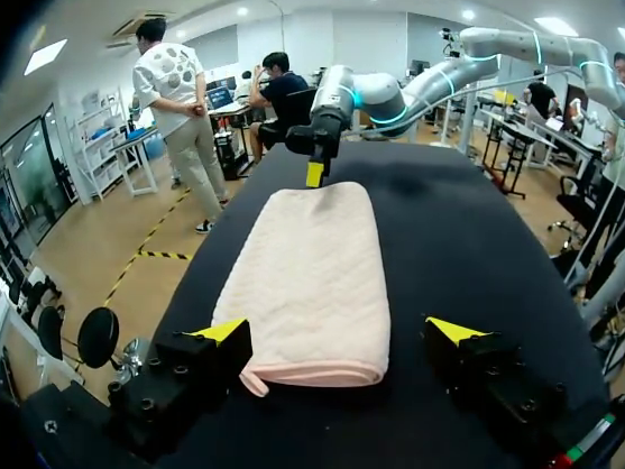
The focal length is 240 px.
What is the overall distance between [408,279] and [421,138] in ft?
10.827

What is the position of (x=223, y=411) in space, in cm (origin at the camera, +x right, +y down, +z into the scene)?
(-10.2, 19.2, 19.4)

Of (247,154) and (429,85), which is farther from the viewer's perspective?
(247,154)

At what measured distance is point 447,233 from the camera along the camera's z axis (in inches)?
14.89

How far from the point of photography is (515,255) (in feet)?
1.039

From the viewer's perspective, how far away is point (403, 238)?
381 mm

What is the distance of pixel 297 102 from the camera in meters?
1.473

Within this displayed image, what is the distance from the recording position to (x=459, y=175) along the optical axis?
1.810 ft

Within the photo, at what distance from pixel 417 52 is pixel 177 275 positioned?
188.94 inches

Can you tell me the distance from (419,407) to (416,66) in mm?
4326

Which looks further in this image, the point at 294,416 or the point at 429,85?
the point at 429,85

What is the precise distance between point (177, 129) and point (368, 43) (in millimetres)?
3634

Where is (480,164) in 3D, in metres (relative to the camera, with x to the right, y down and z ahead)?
(1.979, -0.841, 2.219)

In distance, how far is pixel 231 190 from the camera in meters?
2.113

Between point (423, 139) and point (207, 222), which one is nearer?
point (207, 222)

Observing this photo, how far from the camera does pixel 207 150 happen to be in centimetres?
149.5

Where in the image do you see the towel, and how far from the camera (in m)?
(314,279), 0.321 m

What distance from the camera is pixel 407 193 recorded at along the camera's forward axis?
0.487 meters
